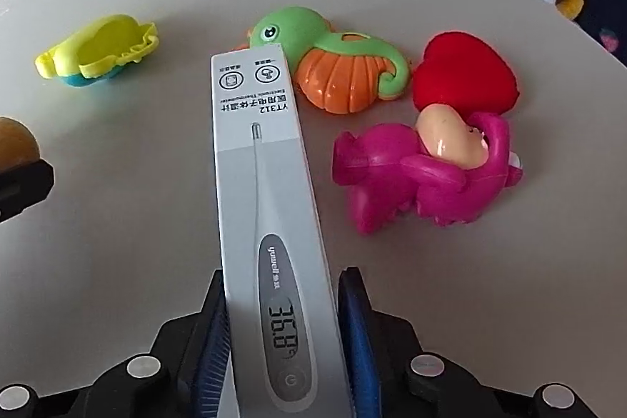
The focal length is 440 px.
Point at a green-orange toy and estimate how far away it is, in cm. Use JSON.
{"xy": [340, 73], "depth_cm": 17.7}
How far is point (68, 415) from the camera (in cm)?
6.7
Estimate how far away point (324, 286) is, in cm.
10.6
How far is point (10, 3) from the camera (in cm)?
30.7
